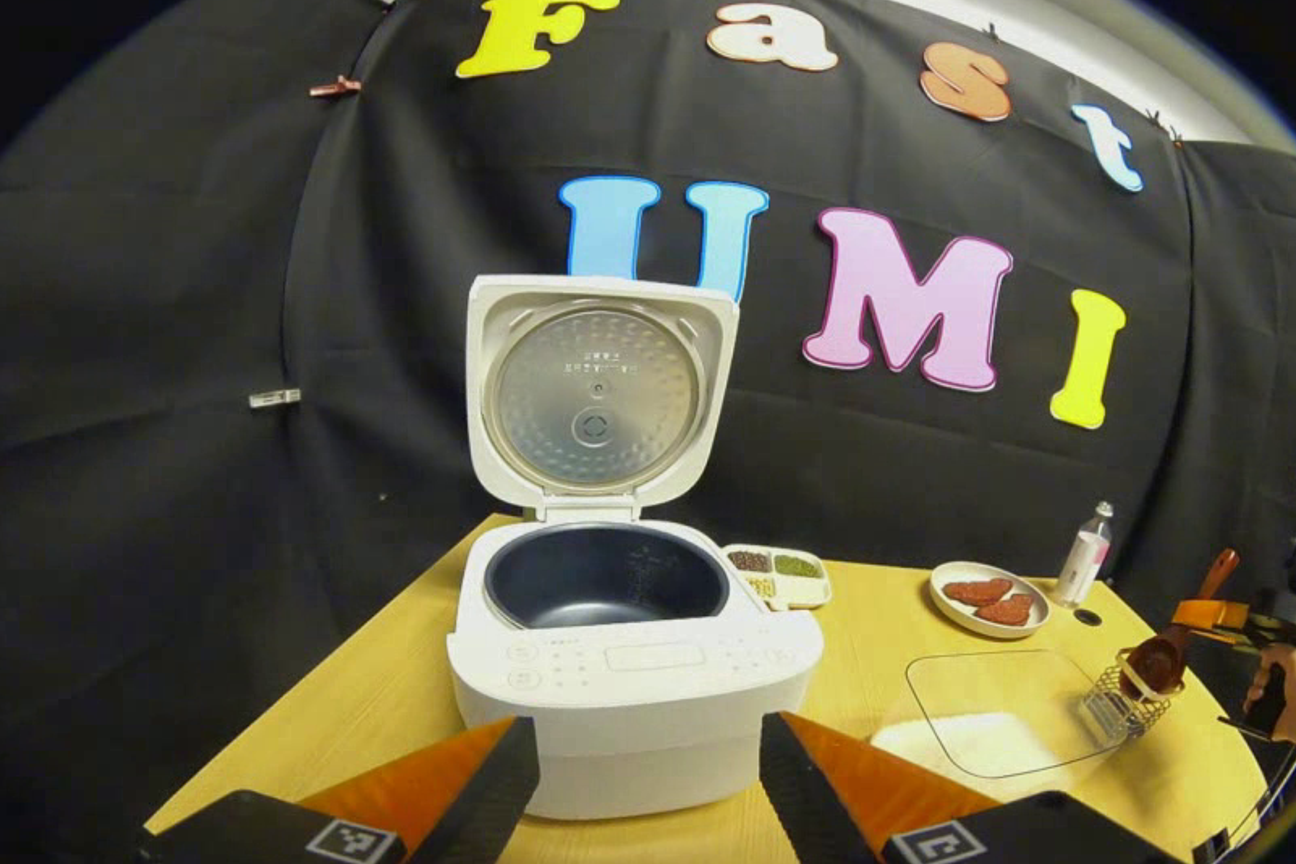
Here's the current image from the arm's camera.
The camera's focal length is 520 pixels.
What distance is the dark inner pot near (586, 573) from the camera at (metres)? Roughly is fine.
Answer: That's 0.52m.
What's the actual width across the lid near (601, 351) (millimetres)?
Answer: Looks like 226mm.
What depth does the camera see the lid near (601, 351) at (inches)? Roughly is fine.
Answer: I'd estimate 17in.
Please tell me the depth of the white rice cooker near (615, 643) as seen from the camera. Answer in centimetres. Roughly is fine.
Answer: Roughly 28cm.
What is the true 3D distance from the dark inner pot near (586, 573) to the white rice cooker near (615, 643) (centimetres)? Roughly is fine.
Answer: Around 24cm, point to point.
